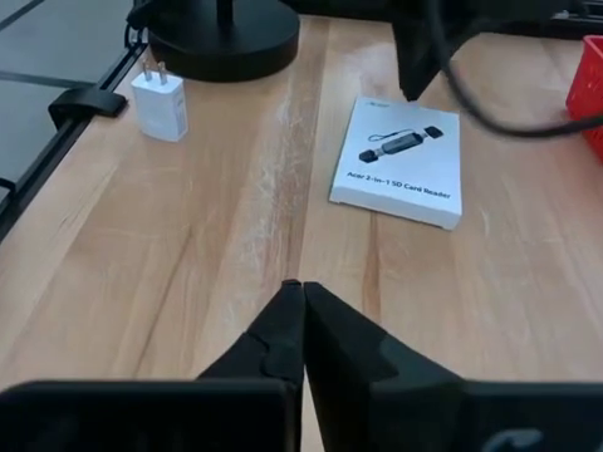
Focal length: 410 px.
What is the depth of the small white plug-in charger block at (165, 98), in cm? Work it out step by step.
Real span ≈ 3.8 cm
Endpoints: (134, 103), (185, 95)
Span in the image = sqrt((185 - 134)^2 + (103 - 95)^2) = 52 px
Distance = focal length * real span / span in the image = 410 * 3.8 / 52 = 30.0 cm
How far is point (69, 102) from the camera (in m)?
0.334
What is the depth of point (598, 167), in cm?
31.2
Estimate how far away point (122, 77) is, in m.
0.378
